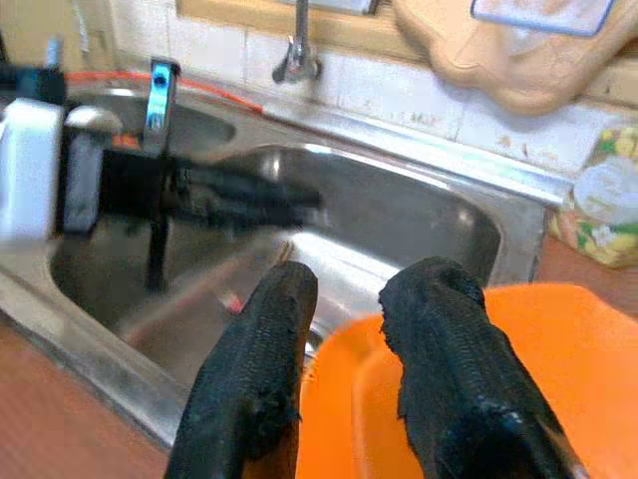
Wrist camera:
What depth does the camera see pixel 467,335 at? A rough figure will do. around 7 cm
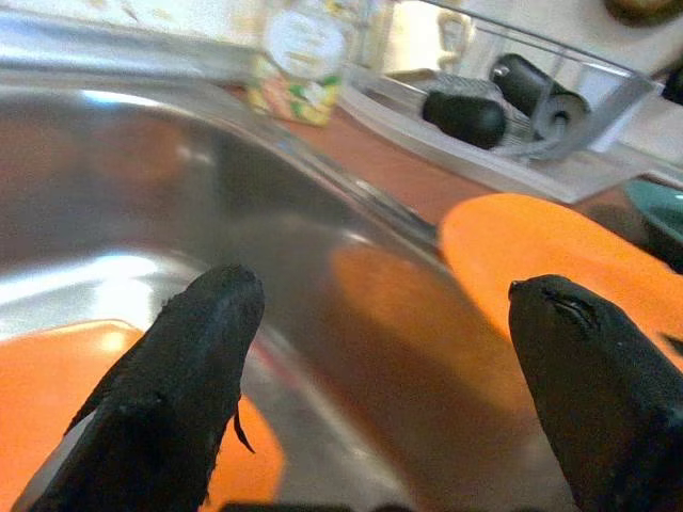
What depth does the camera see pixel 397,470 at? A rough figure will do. around 27 cm
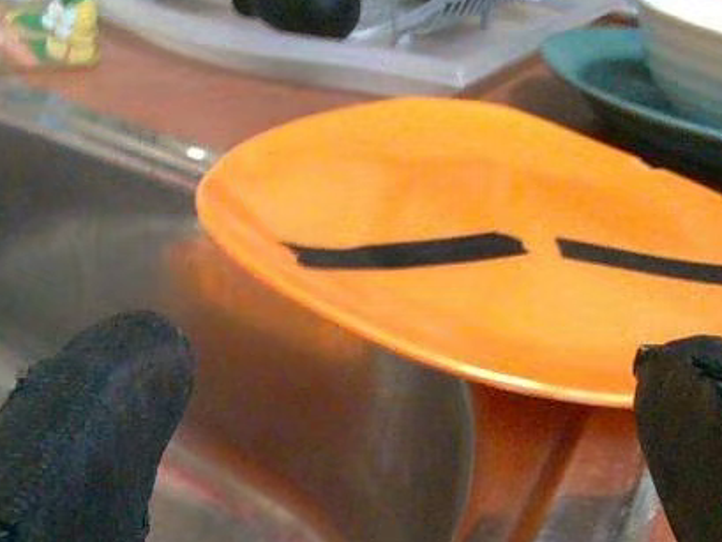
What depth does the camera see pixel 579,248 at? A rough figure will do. around 26 cm
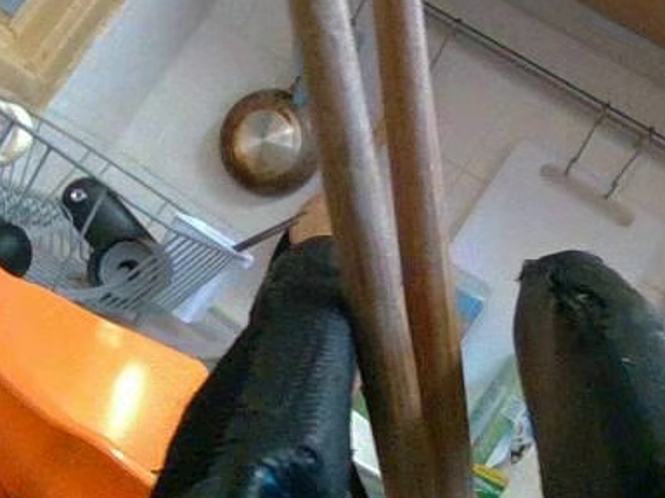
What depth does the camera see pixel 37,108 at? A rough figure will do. around 81 cm
